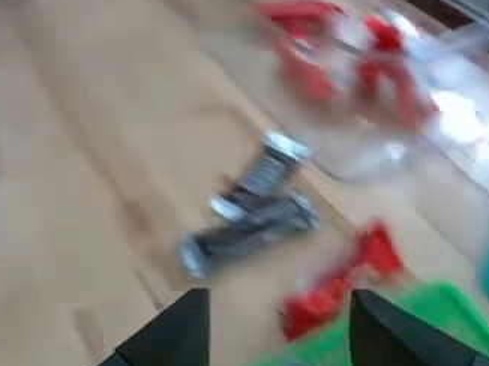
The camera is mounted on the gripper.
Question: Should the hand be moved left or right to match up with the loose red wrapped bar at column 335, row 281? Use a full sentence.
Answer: Relative to the end effector, the loose red wrapped bar at column 335, row 281 falls on the right.

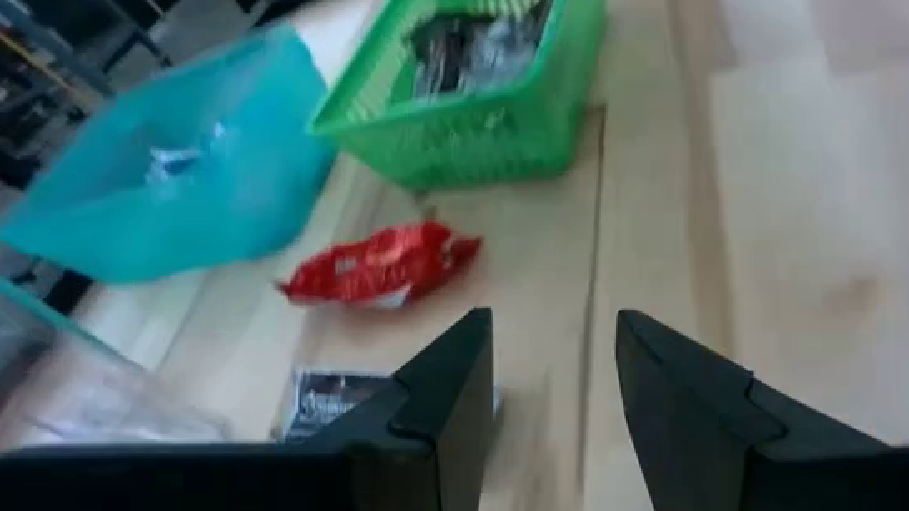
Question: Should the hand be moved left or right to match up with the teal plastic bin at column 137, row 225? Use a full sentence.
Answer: Relative to the end effector, the teal plastic bin at column 137, row 225 falls on the left.

